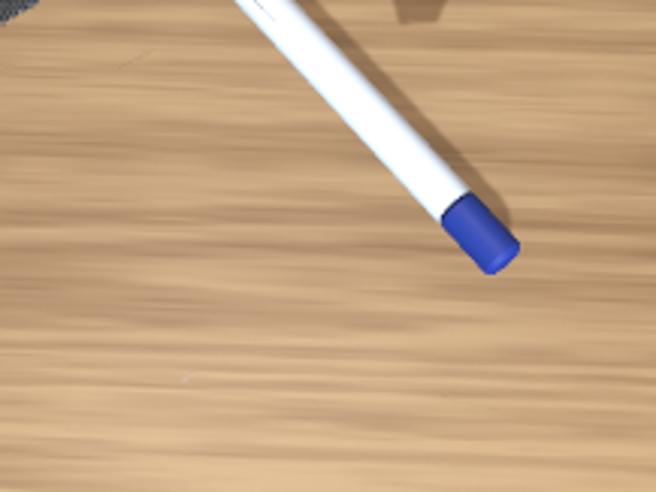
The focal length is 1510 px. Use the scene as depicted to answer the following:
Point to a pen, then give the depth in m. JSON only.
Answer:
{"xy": [288, 25], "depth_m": 0.279}

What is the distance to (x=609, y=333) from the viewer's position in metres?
0.27

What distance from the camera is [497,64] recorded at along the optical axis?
0.29 metres

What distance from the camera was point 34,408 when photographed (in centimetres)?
26.4

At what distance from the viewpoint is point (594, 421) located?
0.26 metres
